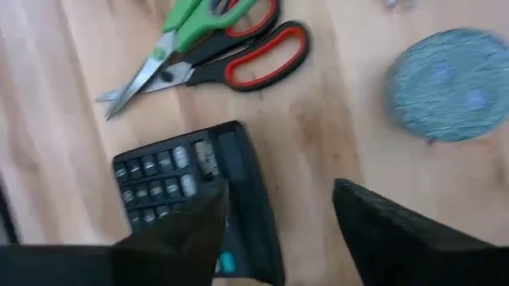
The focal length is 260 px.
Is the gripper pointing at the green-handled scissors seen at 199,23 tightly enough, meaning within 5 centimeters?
nope
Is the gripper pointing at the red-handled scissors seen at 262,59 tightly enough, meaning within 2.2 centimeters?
nope
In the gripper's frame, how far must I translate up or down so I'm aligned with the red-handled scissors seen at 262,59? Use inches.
Go 1.9 inches up.
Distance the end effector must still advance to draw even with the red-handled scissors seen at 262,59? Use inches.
Approximately 4.3 inches.
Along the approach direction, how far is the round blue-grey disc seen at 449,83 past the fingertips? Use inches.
It's 1.8 inches.
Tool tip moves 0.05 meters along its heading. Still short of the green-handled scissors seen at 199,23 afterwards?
yep
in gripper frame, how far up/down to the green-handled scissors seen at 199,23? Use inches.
You'd move 2.9 inches up.
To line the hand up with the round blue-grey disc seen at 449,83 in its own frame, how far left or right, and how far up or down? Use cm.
It's 9.5 centimeters to the right and 3.8 centimeters up.
